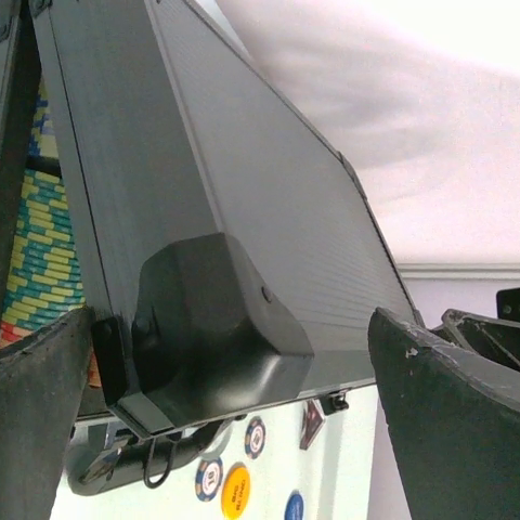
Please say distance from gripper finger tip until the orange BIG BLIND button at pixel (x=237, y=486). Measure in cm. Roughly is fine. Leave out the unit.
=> 37
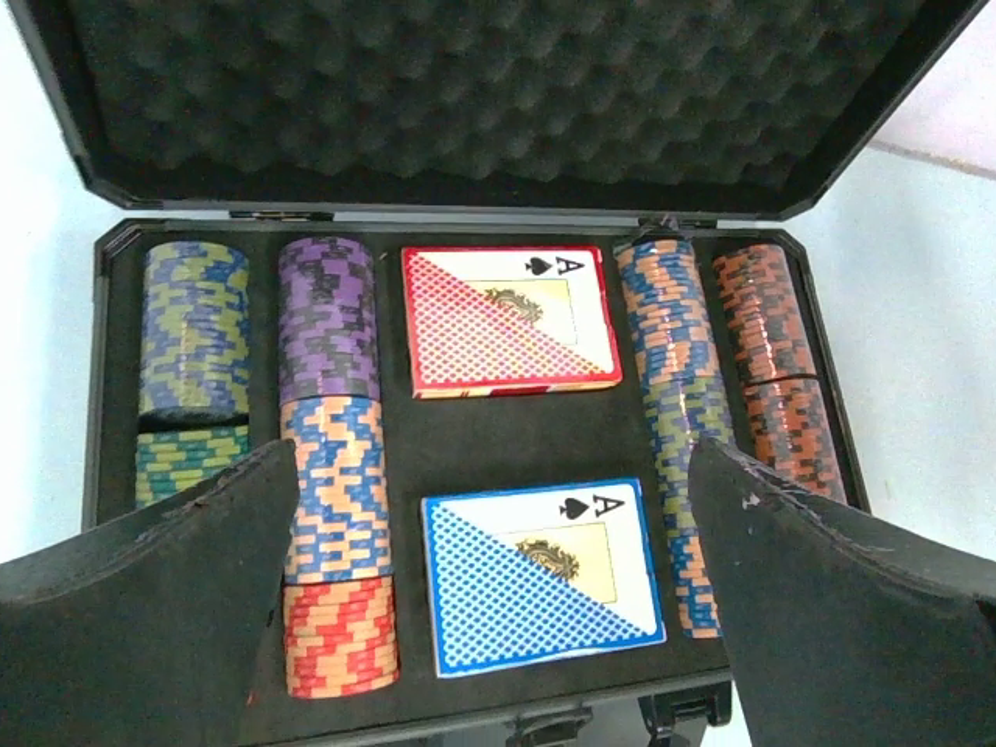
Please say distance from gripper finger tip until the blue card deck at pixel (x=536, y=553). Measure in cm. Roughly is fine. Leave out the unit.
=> 12
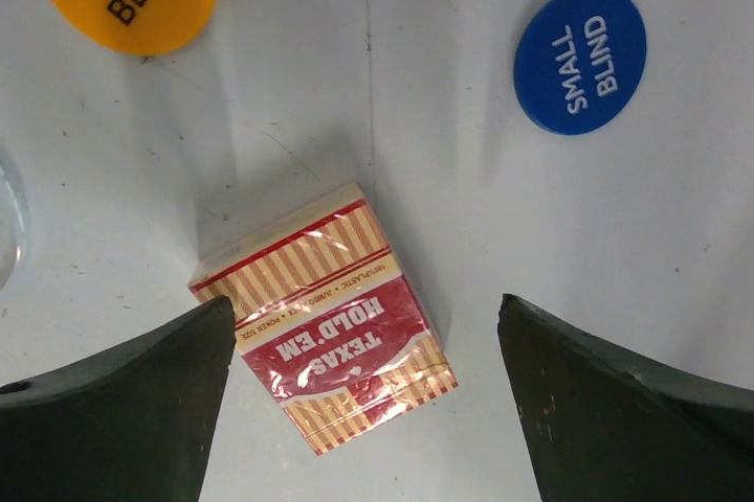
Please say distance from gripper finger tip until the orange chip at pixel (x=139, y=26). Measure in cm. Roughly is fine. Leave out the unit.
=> 11
